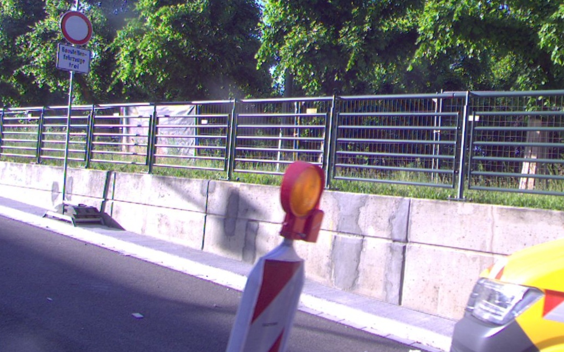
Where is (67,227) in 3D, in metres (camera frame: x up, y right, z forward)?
(-0.86, -3.63, 10.04)

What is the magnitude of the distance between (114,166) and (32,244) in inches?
151

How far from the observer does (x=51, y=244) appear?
8.88 metres

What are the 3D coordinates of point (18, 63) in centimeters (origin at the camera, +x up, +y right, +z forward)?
(533, -1280, 2922)

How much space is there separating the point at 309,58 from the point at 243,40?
5.28 metres

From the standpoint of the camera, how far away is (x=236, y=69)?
71.5ft

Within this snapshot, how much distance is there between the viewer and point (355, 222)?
262 inches

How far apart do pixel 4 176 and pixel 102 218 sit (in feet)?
13.7

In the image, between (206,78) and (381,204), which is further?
(206,78)

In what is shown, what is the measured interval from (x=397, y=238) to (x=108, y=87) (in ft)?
73.2

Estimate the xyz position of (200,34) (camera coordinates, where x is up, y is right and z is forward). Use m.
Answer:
(4.63, -2.69, 19.15)

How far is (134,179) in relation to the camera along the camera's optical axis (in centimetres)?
985

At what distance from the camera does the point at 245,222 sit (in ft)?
26.2

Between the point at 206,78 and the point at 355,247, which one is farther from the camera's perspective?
the point at 206,78

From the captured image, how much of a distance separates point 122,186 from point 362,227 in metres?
5.14

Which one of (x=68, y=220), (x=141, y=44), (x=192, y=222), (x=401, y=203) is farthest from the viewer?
(x=141, y=44)

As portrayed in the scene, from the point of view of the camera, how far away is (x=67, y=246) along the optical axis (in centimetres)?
877

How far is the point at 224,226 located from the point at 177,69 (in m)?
13.5

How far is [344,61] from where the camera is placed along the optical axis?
15511 mm

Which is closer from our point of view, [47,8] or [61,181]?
[61,181]

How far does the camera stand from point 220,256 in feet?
27.0

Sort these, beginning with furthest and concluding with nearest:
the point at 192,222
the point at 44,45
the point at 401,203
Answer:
the point at 44,45 → the point at 192,222 → the point at 401,203

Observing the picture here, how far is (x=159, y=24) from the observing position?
20.1 metres
